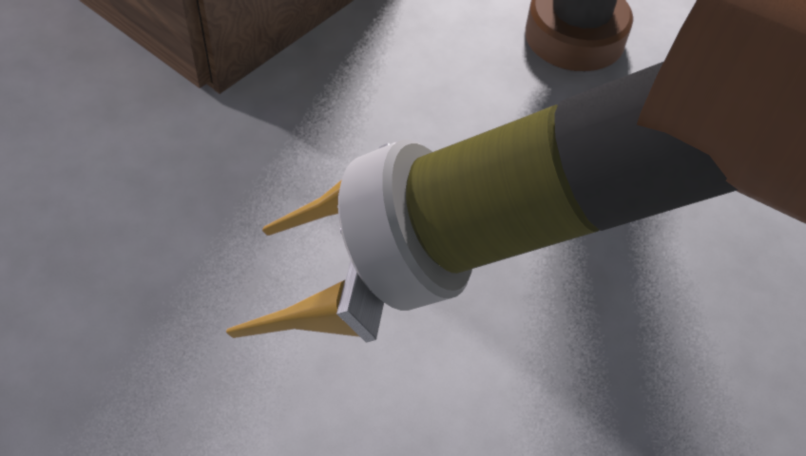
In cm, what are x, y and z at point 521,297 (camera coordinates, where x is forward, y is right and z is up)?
(60.4, 8.2, -4.8)

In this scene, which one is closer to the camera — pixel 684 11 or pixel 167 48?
pixel 167 48

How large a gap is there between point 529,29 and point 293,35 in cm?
20.1

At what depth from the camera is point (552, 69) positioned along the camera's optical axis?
29.06 inches

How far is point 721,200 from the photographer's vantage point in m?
0.663

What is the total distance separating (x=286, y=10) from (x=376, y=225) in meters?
0.425

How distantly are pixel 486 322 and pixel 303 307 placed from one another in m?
0.257

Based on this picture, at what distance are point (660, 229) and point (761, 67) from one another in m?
0.394

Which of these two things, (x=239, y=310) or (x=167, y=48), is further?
(x=167, y=48)

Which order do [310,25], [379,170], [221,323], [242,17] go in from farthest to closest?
1. [310,25]
2. [242,17]
3. [221,323]
4. [379,170]

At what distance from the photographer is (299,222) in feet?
1.373

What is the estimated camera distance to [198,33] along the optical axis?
2.152 feet

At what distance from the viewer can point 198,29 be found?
25.73 inches

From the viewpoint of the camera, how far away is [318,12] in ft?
2.449

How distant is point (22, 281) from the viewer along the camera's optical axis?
0.592m

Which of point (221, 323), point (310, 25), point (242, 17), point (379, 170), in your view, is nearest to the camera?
point (379, 170)

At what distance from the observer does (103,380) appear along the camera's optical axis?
55.3 centimetres

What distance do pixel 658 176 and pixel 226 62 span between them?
468 millimetres

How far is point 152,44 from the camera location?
70.2 centimetres

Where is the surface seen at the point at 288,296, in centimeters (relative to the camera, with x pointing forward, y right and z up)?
(59.5, -7.8, -4.7)

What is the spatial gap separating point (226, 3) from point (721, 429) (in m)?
0.455

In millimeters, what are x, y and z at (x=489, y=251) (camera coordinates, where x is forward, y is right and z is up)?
(331, 33, -9)

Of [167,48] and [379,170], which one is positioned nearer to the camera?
[379,170]
